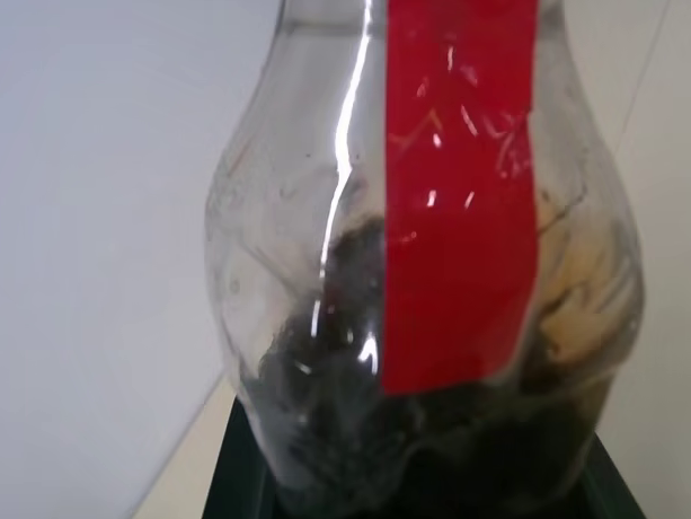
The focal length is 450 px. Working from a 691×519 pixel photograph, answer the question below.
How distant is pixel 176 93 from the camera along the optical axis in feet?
2.04

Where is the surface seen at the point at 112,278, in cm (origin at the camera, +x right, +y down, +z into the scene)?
(-29.9, 2.4, 56.7)

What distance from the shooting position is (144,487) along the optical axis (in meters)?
0.56

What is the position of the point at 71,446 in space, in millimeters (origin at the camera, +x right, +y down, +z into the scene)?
(-338, 231, 542)

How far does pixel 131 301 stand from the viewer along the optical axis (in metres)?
0.58

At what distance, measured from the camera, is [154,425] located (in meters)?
0.59

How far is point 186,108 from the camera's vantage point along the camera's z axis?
62.7cm

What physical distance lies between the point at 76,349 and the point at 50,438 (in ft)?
0.36

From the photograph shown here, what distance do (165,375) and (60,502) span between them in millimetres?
185

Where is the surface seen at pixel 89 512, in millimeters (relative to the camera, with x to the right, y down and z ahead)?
(-315, 312, 540)

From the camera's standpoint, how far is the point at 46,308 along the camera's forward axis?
0.53m

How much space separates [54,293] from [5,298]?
0.157 feet

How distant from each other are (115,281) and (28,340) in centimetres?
11.4

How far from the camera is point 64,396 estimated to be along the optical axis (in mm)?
540

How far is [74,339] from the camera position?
54.5cm

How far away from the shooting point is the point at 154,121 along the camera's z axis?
60.2 centimetres

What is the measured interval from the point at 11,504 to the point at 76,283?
0.26 metres

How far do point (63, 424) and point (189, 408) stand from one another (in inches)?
5.82
